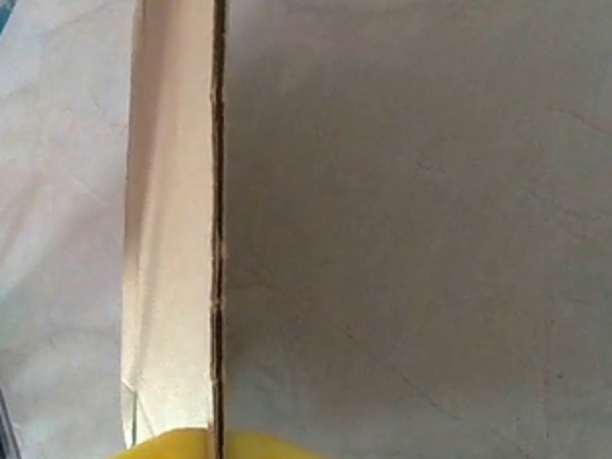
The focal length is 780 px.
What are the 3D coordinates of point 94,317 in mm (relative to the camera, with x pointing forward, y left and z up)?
(495, 137, -57)

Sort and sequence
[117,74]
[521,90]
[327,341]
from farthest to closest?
[117,74], [327,341], [521,90]

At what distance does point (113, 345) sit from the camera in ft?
1.553

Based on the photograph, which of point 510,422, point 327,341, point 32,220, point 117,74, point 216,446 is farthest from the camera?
point 32,220

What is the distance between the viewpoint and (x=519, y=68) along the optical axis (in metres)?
0.317

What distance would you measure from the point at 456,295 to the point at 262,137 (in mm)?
150

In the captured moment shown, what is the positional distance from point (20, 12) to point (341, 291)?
497 mm

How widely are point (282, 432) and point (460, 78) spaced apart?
6.96 inches

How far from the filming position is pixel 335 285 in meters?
0.360

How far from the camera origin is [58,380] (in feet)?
1.675

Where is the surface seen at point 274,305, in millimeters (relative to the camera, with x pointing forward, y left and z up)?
(384, 16, -37)

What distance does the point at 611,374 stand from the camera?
27.1 cm

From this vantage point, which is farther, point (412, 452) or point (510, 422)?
point (412, 452)

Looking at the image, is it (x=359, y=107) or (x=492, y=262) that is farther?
(x=359, y=107)

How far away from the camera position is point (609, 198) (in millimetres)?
283

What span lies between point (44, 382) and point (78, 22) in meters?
0.285

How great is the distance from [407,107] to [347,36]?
0.195 ft

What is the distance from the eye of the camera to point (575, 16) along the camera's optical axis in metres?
0.304

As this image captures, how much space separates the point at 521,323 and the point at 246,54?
227 millimetres

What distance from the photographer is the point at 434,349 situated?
1.044ft

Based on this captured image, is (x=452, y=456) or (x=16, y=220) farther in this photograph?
(x=16, y=220)

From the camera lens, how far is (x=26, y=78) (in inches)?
25.67

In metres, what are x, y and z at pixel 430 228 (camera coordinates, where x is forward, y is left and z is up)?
(0.331, -0.050, 0.001)
